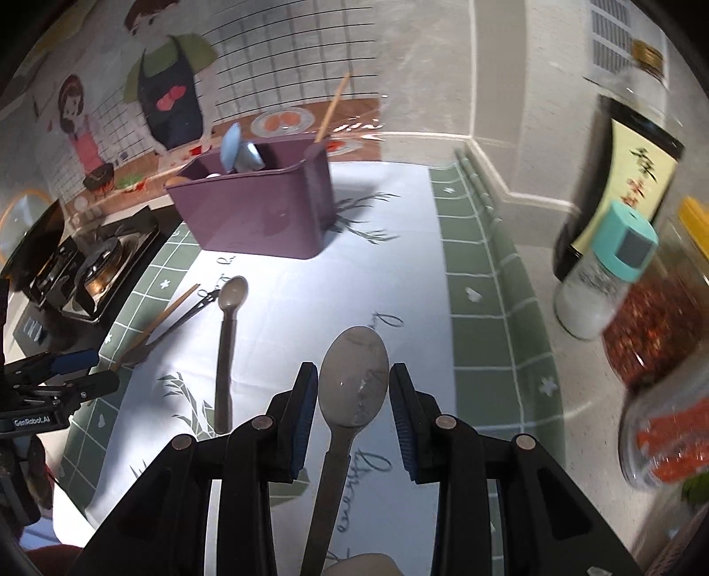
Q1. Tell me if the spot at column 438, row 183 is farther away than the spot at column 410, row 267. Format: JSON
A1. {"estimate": true}

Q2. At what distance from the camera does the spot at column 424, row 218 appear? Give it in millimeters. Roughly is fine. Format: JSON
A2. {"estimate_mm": 305}

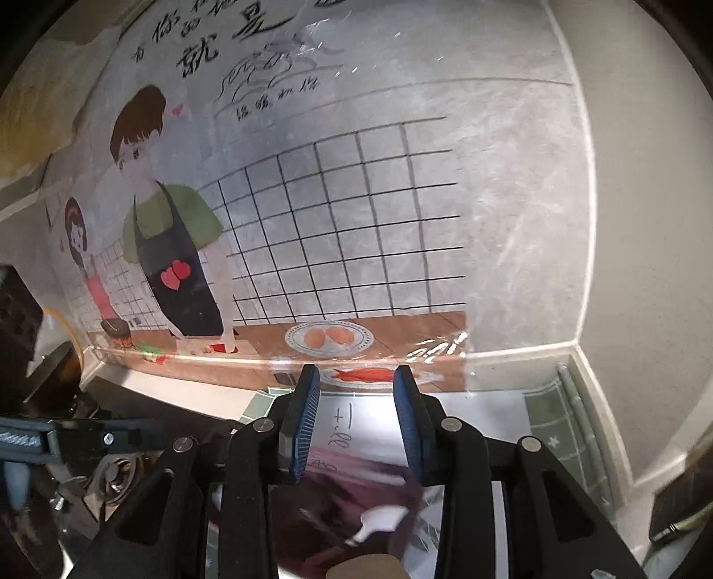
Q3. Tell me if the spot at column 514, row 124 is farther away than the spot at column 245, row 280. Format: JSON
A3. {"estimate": false}

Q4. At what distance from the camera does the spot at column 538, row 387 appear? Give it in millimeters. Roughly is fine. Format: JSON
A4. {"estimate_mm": 280}

